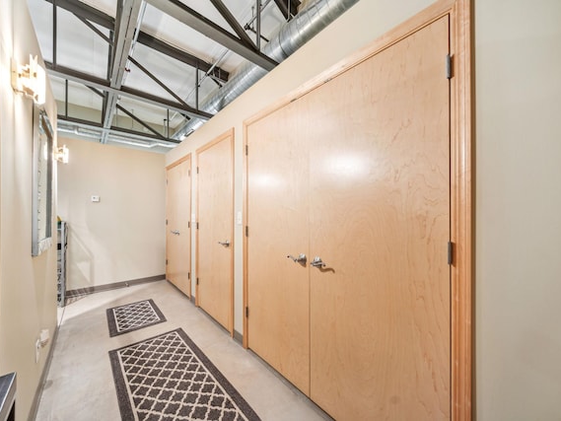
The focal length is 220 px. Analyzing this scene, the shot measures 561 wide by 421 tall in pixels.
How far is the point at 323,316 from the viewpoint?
1.49m

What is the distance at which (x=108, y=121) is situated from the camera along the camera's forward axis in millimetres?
3609

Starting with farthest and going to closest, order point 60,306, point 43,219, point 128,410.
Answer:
1. point 60,306
2. point 43,219
3. point 128,410

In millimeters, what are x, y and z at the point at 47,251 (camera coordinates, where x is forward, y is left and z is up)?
(2136, 2099, -375)

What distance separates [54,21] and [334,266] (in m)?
3.18

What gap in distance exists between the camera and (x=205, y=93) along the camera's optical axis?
3.81 m

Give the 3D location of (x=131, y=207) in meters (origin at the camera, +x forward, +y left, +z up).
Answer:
(4.41, 2.81, 0.06)

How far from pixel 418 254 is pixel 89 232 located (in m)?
4.98

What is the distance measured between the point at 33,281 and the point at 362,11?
8.84 feet

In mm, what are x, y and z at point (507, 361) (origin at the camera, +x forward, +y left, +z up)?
(813, -862, -571)

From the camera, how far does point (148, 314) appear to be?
3.14 metres

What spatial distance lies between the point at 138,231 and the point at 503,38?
5.22m

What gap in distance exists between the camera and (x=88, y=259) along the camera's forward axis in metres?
4.03

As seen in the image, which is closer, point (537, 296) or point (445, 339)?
point (537, 296)

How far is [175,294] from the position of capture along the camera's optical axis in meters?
3.87

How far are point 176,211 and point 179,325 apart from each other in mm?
1983

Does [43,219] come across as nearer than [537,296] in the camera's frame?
No

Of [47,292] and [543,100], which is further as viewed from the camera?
[47,292]

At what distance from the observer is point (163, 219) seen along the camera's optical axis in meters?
4.71

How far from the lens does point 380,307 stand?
118 centimetres

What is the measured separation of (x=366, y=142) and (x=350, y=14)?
80 centimetres

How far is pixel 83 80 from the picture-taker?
8.40ft

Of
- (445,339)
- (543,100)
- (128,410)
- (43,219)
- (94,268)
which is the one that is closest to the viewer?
(543,100)
